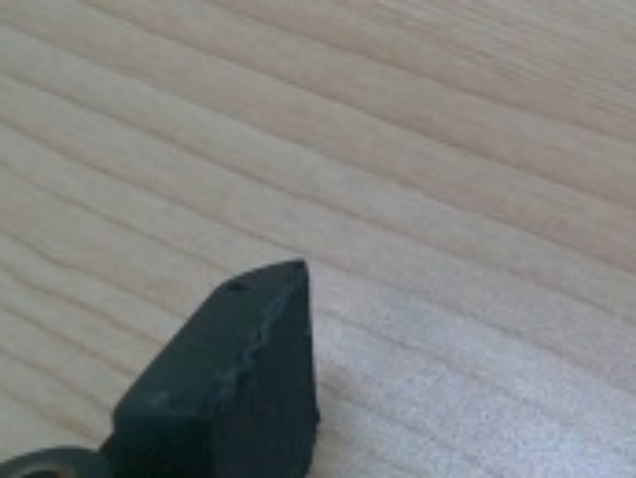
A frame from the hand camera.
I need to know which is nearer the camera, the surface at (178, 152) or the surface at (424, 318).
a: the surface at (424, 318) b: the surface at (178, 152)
a: the surface at (424, 318)

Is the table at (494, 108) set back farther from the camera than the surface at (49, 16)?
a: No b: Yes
a: No

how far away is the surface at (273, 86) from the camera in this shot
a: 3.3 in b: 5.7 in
b: 5.7 in

